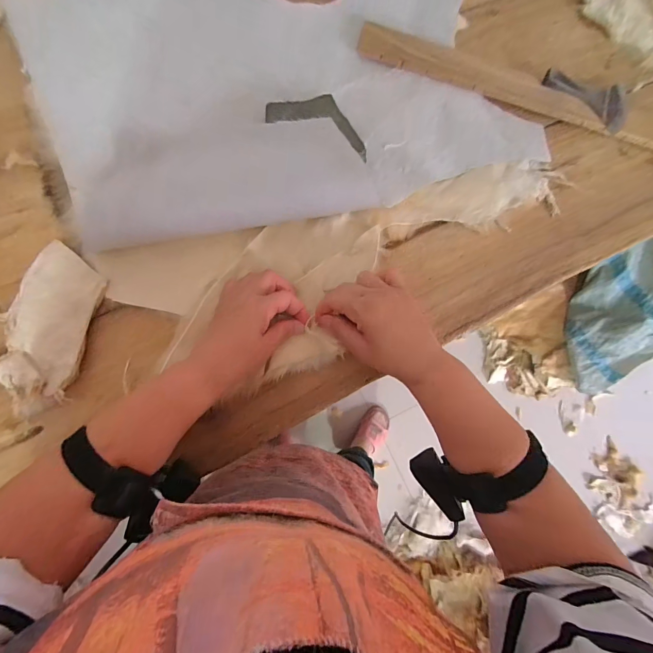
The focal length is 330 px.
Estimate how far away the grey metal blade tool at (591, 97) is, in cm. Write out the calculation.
Edge pixels: (547, 70), (624, 124)
True size across the line of sight ≈ 13.2 cm
Size in the image = √((624 - 547)² + (124 - 70)²) = 94 px
Distance = focal length · true size / size in the image = 330 · 13.2 / 94 = 46.3 cm
